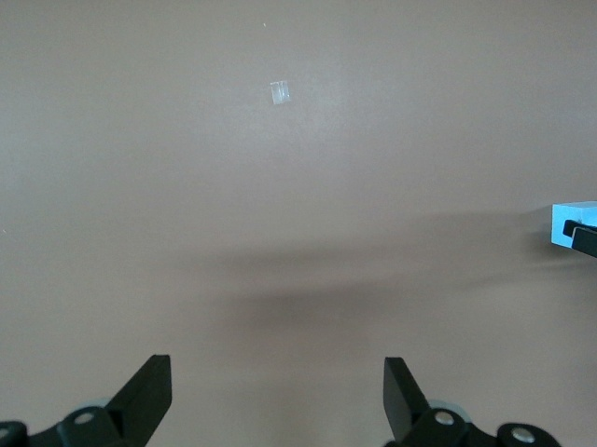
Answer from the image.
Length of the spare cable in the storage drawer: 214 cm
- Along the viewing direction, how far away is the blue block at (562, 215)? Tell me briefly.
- From the lens, the blue block at (562, 215) is about 52.3cm away.
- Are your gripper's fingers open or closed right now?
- The fingers are open, with a wide gap between them.
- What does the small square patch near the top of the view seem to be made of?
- It seems to be made of clear, shiny plastic, like a piece of tape.
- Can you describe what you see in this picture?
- Two black gripper fingers reach in from the bottom over a plain, greyish-beige surface with a small shiny patch on it, and a light blue block with a black part against it sits at the right edge.
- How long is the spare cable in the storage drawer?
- The spare cable in the storage drawer is 214 cm long.
